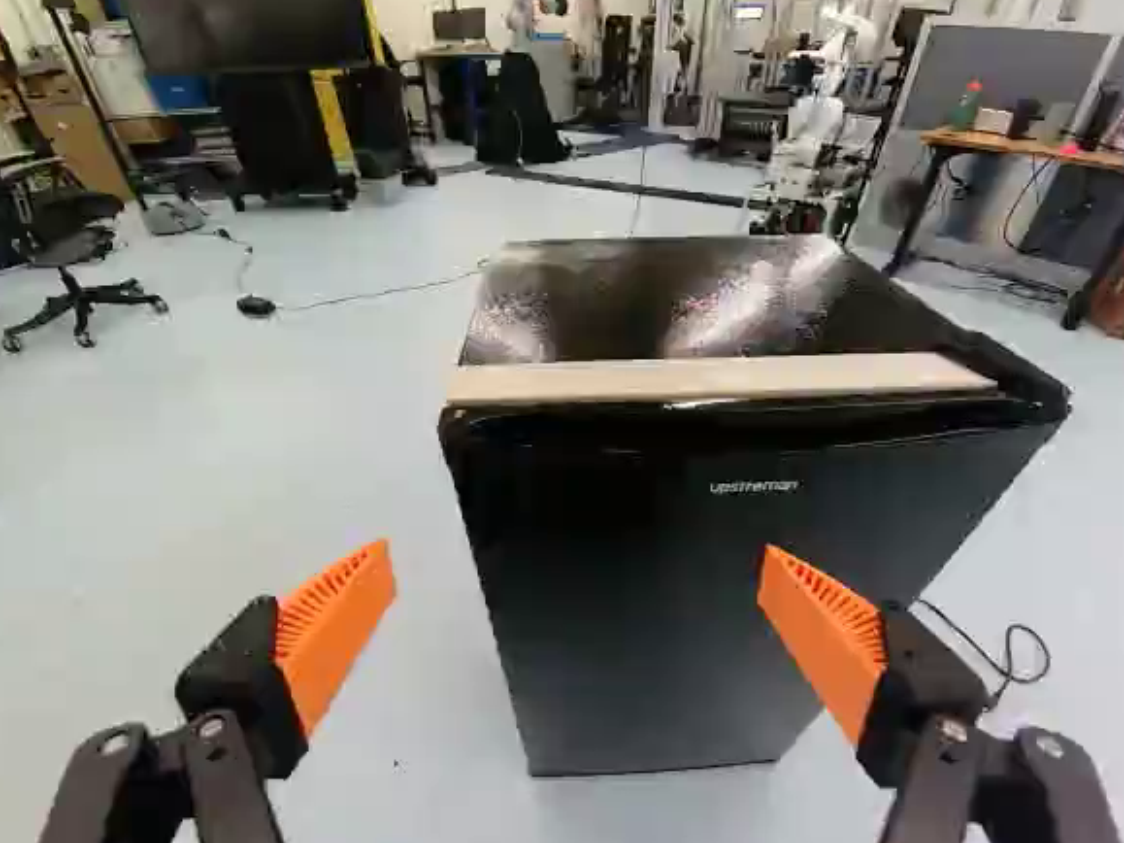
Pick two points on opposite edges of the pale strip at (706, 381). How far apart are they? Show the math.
True size ≈ 43.1 cm
Endpoints: (447, 388), (976, 374)
Size in the image = √((976 - 447)² + (388 - 374)²) = 529 px
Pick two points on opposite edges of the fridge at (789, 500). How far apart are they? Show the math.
True size ≈ 46.6 cm
Endpoints: (461, 511), (1003, 493)
Size in the image = √((1003 - 461)² + (511 - 493)²) = 542 px
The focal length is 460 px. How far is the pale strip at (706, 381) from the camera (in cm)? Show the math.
Distance from the camera = focal length · true size / size in the image = 460 · 43.1 / 529 = 37.5 cm
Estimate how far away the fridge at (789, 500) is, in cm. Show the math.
Distance from the camera = focal length · true size / size in the image = 460 · 46.6 / 542 = 39.5 cm
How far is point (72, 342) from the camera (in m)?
2.055
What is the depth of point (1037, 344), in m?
2.147
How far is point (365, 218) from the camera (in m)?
3.619
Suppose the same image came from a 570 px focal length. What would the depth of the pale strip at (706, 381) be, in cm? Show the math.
Distance from the camera = focal length · true size / size in the image = 570 · 43.1 / 529 = 46.4 cm
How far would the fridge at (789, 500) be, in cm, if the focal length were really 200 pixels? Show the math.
Distance from the camera = focal length · true size / size in the image = 200 · 46.6 / 542 = 17.2 cm
